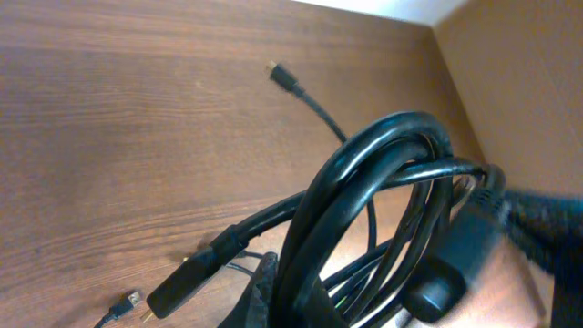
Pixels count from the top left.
**Where along the depth axis is the spot at pixel (33, 45), counting from the camera? Tell me briefly.**
Estimated at 14.2 inches.

**Where along the depth axis is the spot at pixel (33, 134), counting from the camera? Tell me briefly.**
Estimated at 13.2 inches.

**Where along the depth axis is the spot at pixel (269, 71), counting from the camera? Tell me briefly.**
Estimated at 20.6 inches.

